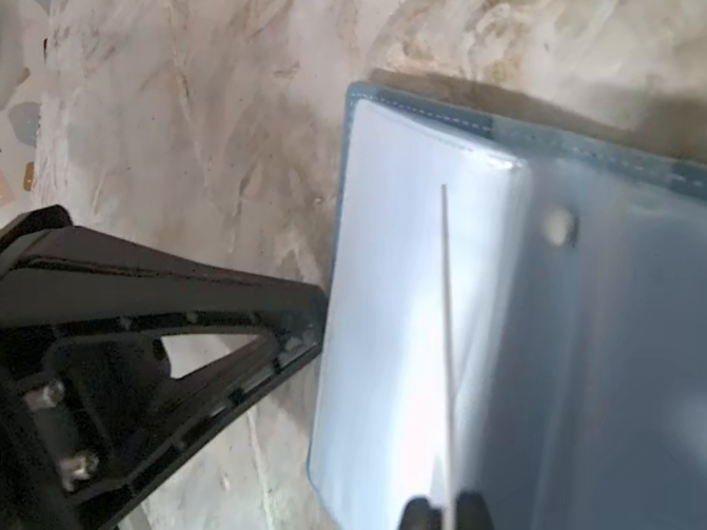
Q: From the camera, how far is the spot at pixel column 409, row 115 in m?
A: About 0.150 m.
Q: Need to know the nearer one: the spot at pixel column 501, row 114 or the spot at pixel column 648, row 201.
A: The spot at pixel column 648, row 201.
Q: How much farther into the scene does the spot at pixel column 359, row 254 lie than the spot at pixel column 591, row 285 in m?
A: About 0.049 m.
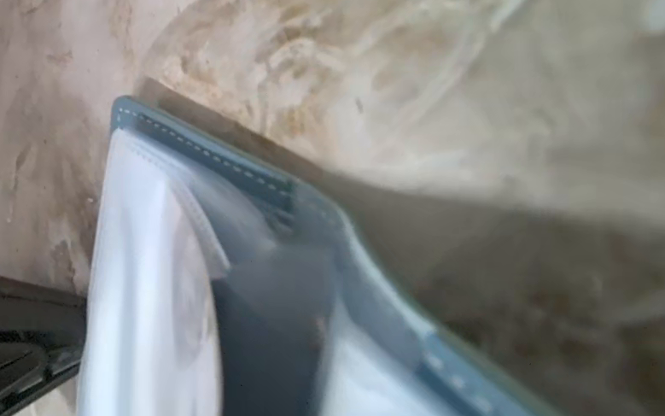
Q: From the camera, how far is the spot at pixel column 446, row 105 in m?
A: About 0.087 m.
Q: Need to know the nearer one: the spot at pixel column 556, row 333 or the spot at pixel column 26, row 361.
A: The spot at pixel column 556, row 333.
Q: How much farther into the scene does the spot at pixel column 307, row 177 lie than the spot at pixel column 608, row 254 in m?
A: About 0.027 m.
